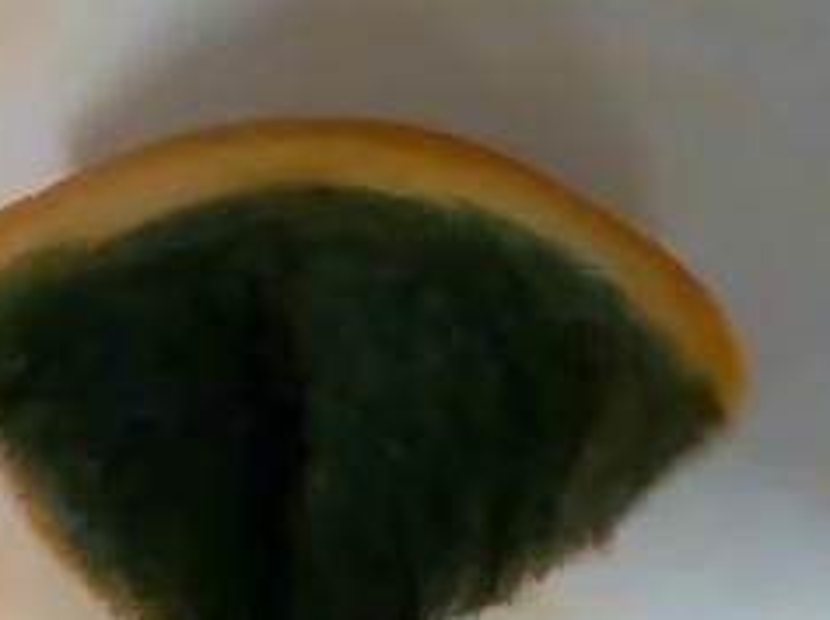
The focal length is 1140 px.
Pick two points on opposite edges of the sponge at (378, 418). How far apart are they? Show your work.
Physical size ≈ 5.1 cm
Edges: (133, 156), (530, 580)
Apparent size = √((530 − 133)² + (580 − 156)²) = 581 px
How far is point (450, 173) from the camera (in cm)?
9.2
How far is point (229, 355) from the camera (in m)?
0.085
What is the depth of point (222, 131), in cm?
9.4
